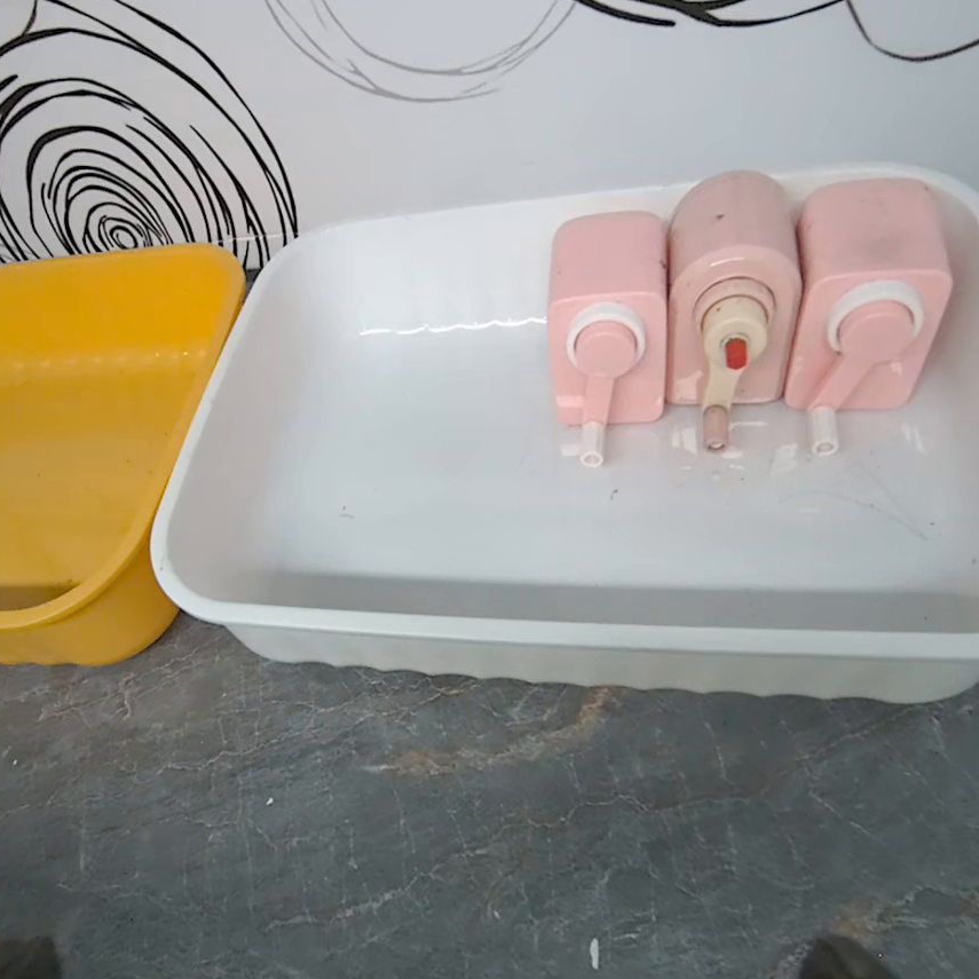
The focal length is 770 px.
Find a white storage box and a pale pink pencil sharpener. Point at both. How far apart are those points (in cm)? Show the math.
White storage box: pixel (391, 524), depth ≈ 39.6 cm
Pale pink pencil sharpener: pixel (612, 281), depth ≈ 34.4 cm
Difference across the image ≈ 14.3 cm
Depth difference = 39.6 - 34.4 = 5.2 cm
Straight-line distance = √(difference across the image² + depth difference²) = √(14.3² + 5.2²) = 15.2 cm
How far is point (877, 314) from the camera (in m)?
0.310
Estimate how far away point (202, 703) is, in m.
0.367
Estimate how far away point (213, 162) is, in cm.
54.8
